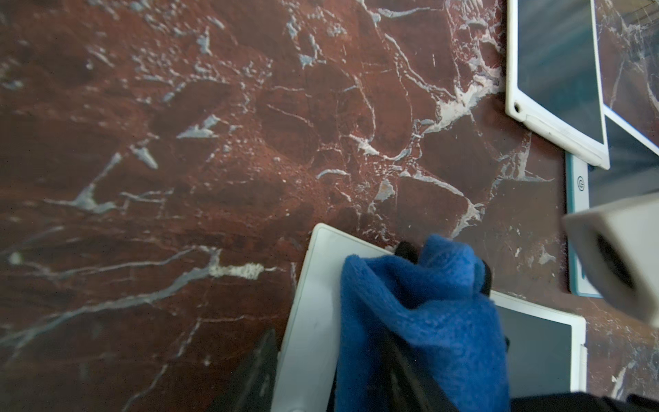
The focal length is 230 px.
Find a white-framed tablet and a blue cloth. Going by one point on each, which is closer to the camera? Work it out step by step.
White-framed tablet: at (554, 100), depth ≈ 19.5 cm
Blue cloth: at (424, 301), depth ≈ 9.1 cm
Compare the depths: 9.1 < 19.5
Closer: blue cloth
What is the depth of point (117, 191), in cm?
8.2
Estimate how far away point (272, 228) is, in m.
0.103
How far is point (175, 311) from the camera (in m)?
0.086
